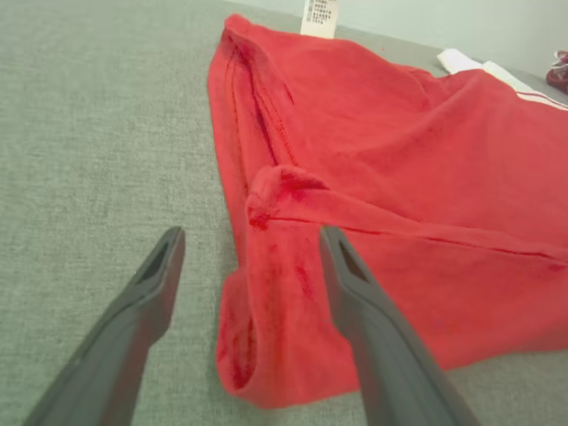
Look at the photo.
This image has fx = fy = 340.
**Question:** Quick one: depth of pixel <264, 408> (meters)? Digits only.
**Answer:** 0.119

**Question:** If you stretched a string from pixel <0, 34> straight to pixel <532, 296>, how long would it be (meters)? Digits only.
**Answer:** 0.349

**Question:** What distance separates pixel <203, 153> from pixel <264, 408> (meters)? Digits only.
**Answer:** 0.123

**Question:** For this image, determine the depth of pixel <532, 296>. In meters, please. Digits only.
**Answer:** 0.186

**Question:** Which is the far one, pixel <154, 221> or pixel <0, 34>?
**Answer:** pixel <0, 34>

**Question:** What's the distance from my viewpoint to pixel <230, 166> (meters)? Digits only.
**Answer:** 0.174

**Question:** Estimate the camera's range to pixel <87, 389>. In meters, please. Digits only.
**Answer:** 0.056

**Question:** Need depth of pixel <203, 153> from the camera. In meters, please. Digits only.
**Answer:** 0.176

